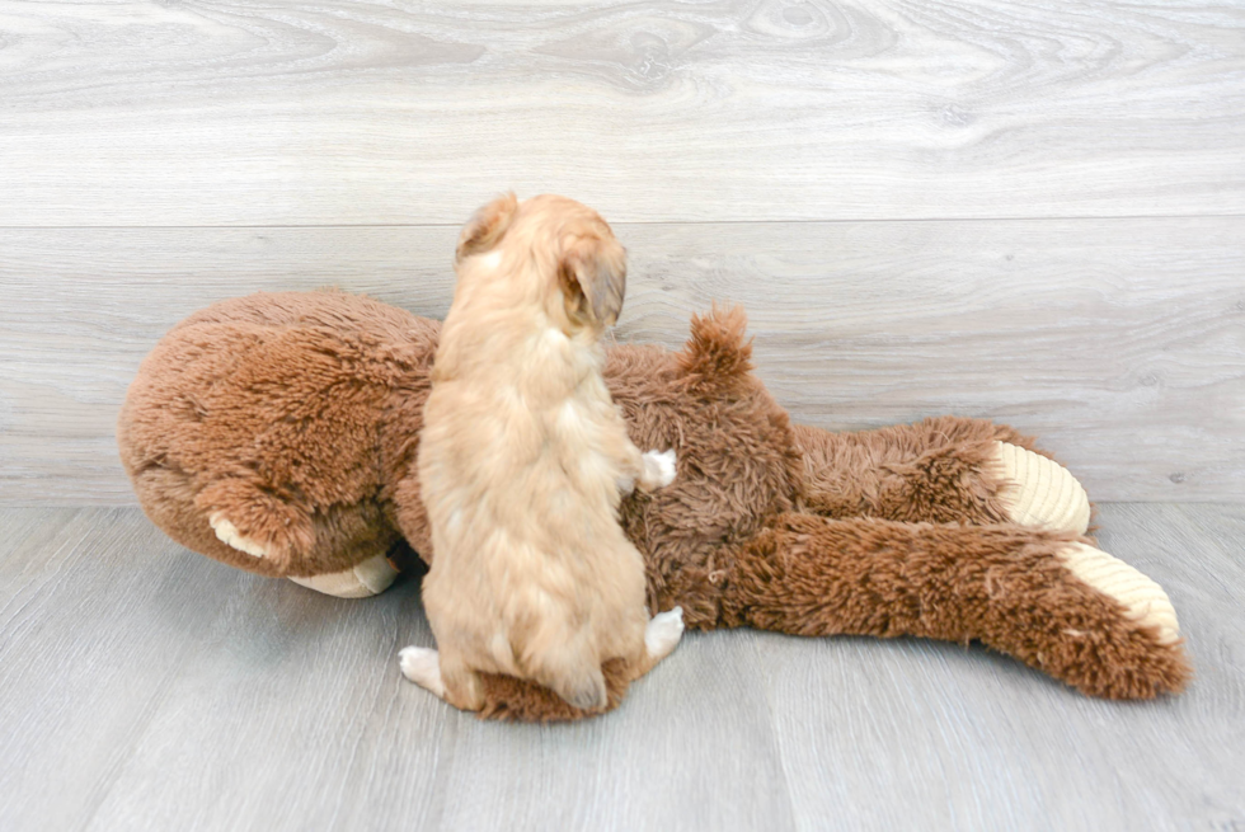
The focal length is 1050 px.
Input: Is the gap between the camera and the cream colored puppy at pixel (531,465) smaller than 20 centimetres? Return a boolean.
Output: False
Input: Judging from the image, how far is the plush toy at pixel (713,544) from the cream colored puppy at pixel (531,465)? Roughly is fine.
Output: My estimate is 14 centimetres.
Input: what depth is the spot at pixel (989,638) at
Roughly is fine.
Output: About 55 centimetres.
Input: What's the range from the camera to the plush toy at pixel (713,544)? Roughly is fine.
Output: Roughly 58 centimetres from the viewpoint.
